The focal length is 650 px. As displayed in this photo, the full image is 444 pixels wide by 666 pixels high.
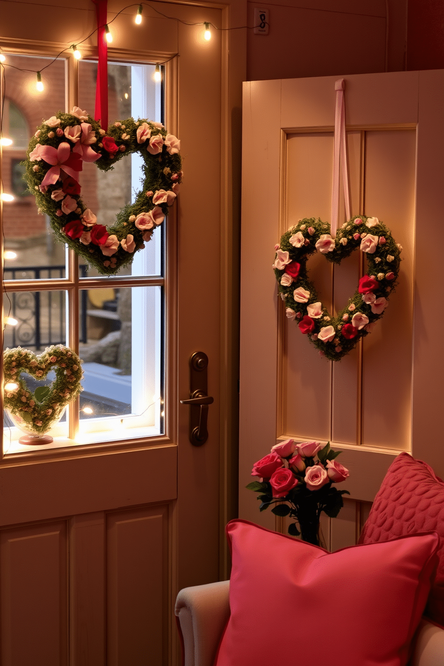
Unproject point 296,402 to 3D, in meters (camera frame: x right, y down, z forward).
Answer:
(0.23, 0.22, 2.02)

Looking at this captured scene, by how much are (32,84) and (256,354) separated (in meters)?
1.01

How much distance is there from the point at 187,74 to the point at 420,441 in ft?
4.25

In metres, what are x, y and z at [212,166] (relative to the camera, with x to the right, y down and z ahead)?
(-0.03, -0.52, 2.02)

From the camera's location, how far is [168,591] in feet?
6.88

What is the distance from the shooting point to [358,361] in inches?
76.8

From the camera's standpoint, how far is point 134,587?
2.04 metres

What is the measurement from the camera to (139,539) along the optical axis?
2043 millimetres

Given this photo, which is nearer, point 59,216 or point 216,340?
point 59,216

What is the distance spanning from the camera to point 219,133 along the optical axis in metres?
2.02

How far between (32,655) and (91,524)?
1.34ft

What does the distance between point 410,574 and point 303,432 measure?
783 mm

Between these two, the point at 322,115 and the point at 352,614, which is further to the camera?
the point at 322,115

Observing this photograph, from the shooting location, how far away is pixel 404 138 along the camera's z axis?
6.17ft

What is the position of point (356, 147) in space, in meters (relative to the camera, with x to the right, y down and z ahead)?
(0.40, -0.55, 1.90)

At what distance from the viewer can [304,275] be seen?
1.91m

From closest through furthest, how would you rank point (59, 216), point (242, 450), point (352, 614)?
point (352, 614), point (59, 216), point (242, 450)

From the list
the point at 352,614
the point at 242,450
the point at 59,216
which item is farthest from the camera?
the point at 242,450

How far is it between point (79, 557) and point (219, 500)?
475 millimetres

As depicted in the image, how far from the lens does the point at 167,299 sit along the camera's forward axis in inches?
79.0

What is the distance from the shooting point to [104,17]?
1.80 metres

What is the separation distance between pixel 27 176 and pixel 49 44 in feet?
1.26

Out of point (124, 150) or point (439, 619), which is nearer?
point (439, 619)
